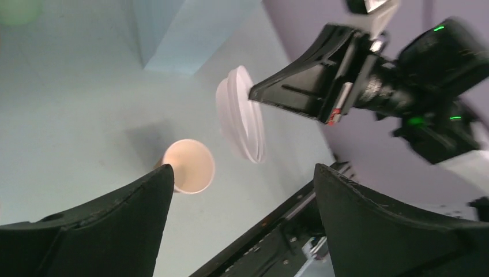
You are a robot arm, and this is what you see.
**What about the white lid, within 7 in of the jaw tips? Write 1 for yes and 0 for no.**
1

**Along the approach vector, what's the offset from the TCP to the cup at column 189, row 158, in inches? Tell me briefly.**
7.0 in.

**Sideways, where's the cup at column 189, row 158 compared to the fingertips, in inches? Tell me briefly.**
Just about 3.9 in to the left.

